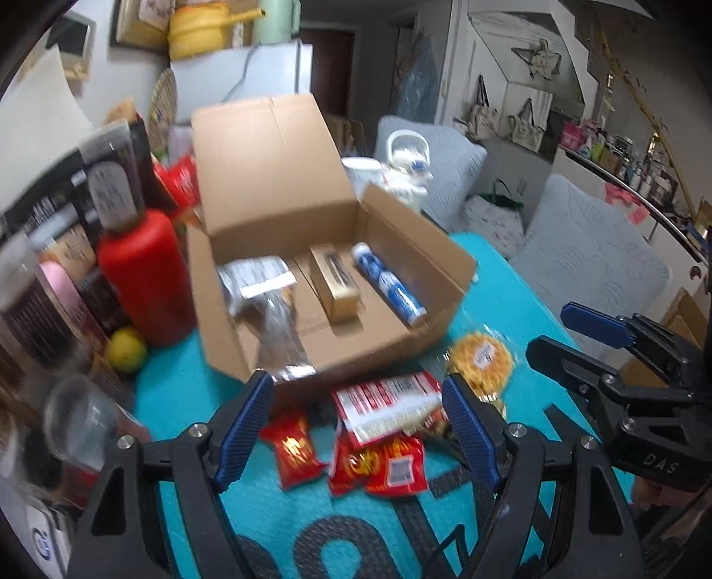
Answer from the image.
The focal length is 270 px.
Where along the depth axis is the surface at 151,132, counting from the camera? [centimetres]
36.3 centimetres.
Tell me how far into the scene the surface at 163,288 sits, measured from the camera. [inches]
9.7 inches.
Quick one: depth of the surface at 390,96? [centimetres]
234.2 centimetres.
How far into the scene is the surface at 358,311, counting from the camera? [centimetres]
36.0 centimetres.
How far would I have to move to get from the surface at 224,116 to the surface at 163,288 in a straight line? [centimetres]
30.5 centimetres.
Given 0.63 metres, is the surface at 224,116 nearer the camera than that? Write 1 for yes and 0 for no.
1
